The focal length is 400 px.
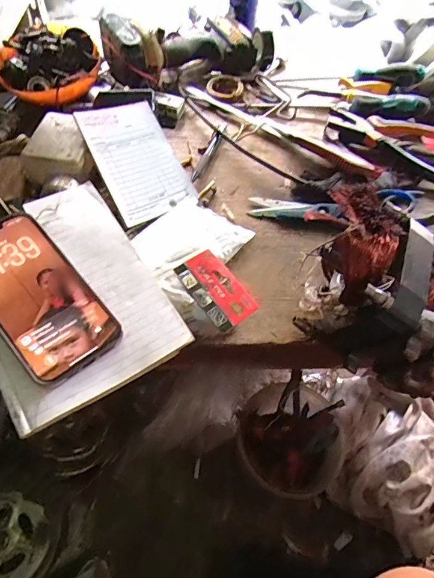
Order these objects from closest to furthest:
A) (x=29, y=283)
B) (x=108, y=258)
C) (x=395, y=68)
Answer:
(x=29, y=283) → (x=108, y=258) → (x=395, y=68)

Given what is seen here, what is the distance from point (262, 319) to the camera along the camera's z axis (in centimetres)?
41.1

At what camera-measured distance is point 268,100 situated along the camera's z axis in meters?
0.603

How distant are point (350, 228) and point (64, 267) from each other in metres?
0.268

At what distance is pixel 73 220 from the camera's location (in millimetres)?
392

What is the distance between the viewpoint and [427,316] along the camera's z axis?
0.321 metres

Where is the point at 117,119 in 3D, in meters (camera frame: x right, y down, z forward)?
(-0.121, -0.207, 0.483)

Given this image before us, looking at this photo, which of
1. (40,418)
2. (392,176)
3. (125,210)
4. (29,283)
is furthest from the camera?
(392,176)

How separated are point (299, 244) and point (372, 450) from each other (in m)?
0.319

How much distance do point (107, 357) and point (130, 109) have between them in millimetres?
320

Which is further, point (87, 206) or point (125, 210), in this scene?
point (125, 210)

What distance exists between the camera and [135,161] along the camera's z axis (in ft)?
1.586

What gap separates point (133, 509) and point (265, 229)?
484 millimetres

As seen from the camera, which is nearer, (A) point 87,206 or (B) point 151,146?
(A) point 87,206

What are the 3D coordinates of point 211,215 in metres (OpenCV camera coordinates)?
(-0.006, -0.089, 0.480)

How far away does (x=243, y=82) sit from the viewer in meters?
0.607

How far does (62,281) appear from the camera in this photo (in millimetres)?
350

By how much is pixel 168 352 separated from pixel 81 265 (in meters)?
0.118

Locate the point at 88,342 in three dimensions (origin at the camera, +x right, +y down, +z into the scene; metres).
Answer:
(-0.106, 0.044, 0.328)

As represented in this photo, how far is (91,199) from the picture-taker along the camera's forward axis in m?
0.413

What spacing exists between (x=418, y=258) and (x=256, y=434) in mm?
302

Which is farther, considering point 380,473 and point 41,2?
point 41,2

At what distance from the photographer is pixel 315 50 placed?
2.841ft
